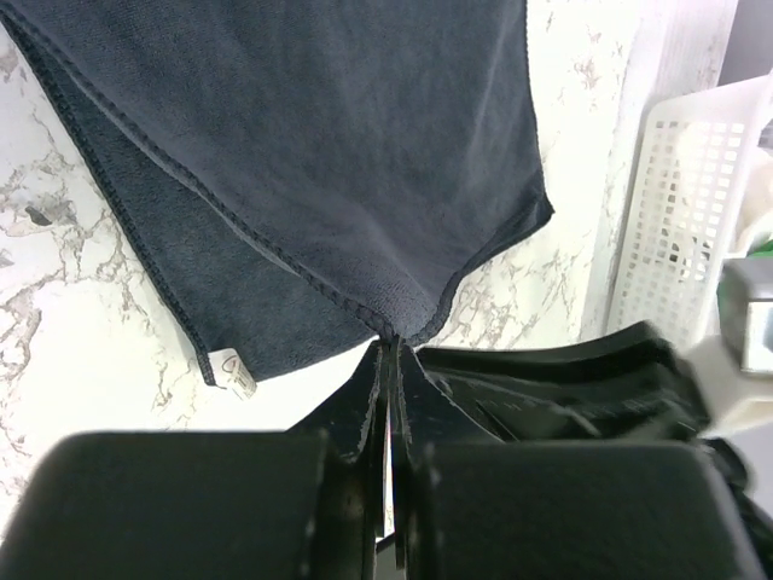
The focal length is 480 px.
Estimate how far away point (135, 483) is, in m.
0.03
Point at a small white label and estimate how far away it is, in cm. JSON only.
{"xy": [232, 375], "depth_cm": 24.4}
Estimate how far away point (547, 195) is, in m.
0.39
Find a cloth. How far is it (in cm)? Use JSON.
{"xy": [309, 163], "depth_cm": 24.7}
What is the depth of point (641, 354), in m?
0.22
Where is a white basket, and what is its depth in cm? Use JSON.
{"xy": [702, 135], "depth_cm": 39.4}
